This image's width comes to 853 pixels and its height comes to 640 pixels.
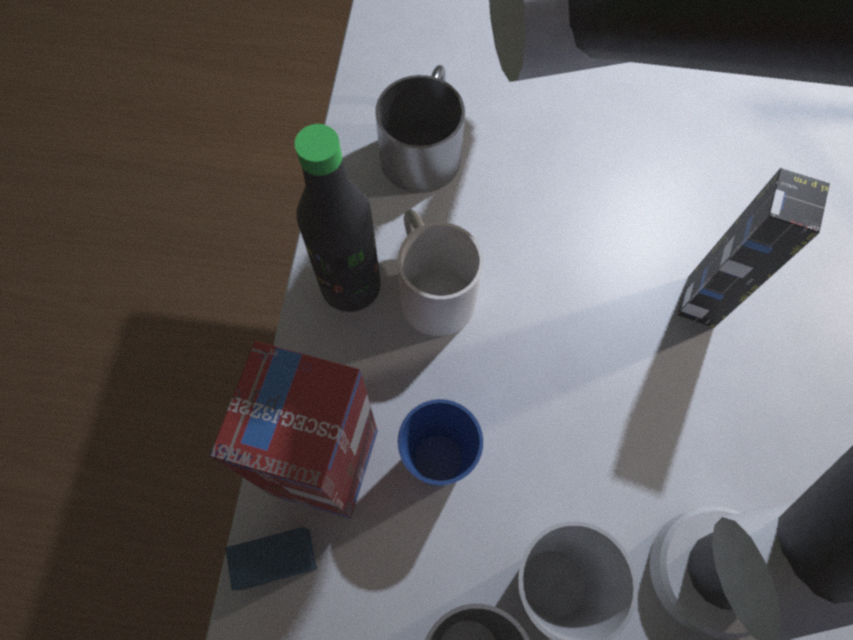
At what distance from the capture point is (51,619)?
1.391 m

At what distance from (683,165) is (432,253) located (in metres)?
0.297

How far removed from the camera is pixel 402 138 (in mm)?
739

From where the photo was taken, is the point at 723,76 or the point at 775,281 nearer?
the point at 775,281

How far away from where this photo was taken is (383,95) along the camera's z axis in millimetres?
670

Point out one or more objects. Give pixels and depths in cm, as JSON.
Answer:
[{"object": "cup", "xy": [440, 442], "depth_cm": 62.1}]

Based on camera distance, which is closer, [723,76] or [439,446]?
[439,446]

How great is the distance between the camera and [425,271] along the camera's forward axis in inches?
26.86

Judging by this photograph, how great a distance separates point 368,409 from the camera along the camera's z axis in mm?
532

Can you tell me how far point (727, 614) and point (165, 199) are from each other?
5.221 feet

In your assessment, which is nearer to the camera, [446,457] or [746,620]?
[746,620]

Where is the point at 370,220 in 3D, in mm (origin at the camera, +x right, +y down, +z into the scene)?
(-45, -80, 551)

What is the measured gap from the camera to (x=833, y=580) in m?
0.375

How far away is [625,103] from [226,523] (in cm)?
115.9

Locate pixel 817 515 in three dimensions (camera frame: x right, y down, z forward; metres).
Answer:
(0.206, 0.103, 0.365)

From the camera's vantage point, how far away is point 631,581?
1.603 ft

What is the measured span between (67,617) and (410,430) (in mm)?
1198

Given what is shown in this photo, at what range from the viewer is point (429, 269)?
2.241ft
